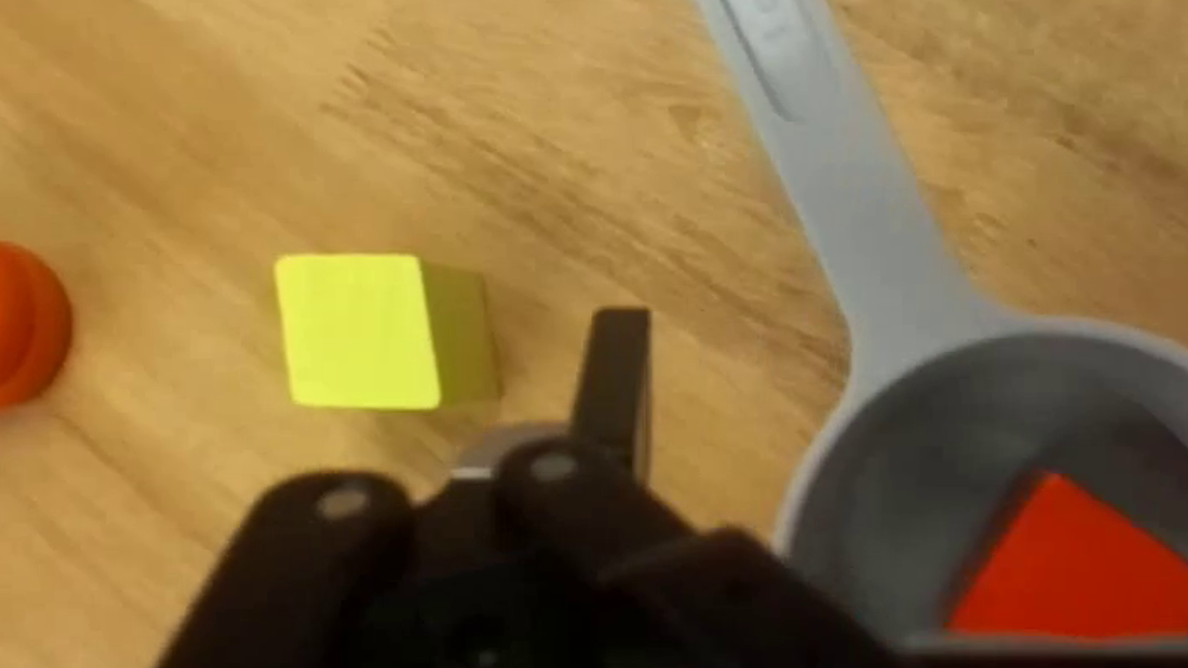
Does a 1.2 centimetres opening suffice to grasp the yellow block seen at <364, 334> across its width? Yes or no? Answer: no
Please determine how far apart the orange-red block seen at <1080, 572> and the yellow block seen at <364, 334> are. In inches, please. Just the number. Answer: 5.2
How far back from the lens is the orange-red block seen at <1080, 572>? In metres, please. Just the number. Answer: 0.203
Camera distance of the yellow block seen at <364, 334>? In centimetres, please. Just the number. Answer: 22.6
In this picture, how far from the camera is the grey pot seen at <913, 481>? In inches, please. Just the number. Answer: 9.3
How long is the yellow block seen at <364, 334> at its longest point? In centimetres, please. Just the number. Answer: 4.1
